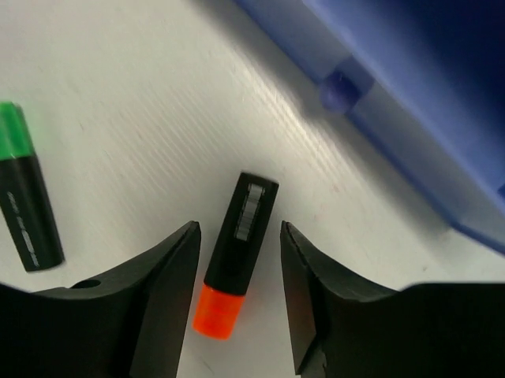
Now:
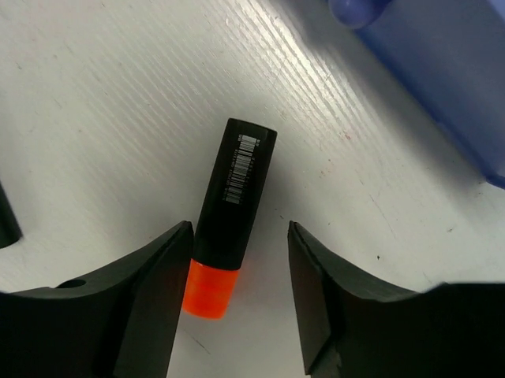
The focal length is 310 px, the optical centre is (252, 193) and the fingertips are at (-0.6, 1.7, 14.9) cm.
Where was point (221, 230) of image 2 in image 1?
[231, 261]
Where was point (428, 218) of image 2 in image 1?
[404, 258]
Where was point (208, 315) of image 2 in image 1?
[216, 335]
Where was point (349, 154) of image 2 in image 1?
[337, 203]
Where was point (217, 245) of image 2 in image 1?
[226, 273]
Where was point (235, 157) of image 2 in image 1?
[245, 202]
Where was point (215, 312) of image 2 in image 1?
[221, 332]
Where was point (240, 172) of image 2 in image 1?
[248, 215]
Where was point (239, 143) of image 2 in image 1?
[248, 192]
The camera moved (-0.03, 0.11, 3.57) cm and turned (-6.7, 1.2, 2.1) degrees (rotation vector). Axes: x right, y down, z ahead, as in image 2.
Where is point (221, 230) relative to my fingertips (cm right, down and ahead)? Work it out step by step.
In image 1: (231, 261)
Lens distortion: small
Corrected for the turn = (231, 261) rotated by (6.7, -1.2, -2.1) degrees = (227, 225)
Shift in x = 227 - 221 = 6 px, too small to triangulate
Depth by eye ~ 15.0 cm
Right of the camera = (x - centre x) * depth / focal length = (221 - 252) * 15.0 / 310 = -1.5 cm
Down from the camera = (y - centre y) * depth / focal length = (230 - 193) * 15.0 / 310 = 1.8 cm
From the fingertips = (right, down, depth) - fingertips = (-1.5, 1.8, 15.0) - (-0.6, 1.7, 14.9) = (-0.9, 0.1, 0.1) cm
If I closed now, would that point be between the fingertips? yes
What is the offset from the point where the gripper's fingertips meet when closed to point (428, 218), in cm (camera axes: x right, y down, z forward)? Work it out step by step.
In image 1: (404, 258)
Lens distortion: small
Corrected for the turn = (404, 258) rotated by (6.7, -1.2, -2.1) degrees = (395, 215)
Shift in x = 395 - 428 = -33 px
Pixels from centre = 395 - 252 = 143 px
Depth = (focal length * move right - pixels from centre * move ahead) / shift = (310 * (-0.03) - 143 * 3.57) / (-33) = (-9.3 - 510.51) / (-33) = -519.81 / (-33) = 15.8 cm
Right of the camera = (x - centre x) * depth / focal length = (428 - 252) * 15.8 / 310 = 9.0 cm
Down from the camera = (y - centre y) * depth / focal length = (218 - 193) * 15.8 / 310 = 1.3 cm
From the fingertips = (right, down, depth) - fingertips = (9.0, 1.3, 15.8) - (-0.6, 1.7, 14.9) = (9.6, -0.4, 0.9) cm
If I closed now, would that point be between the fingertips? no
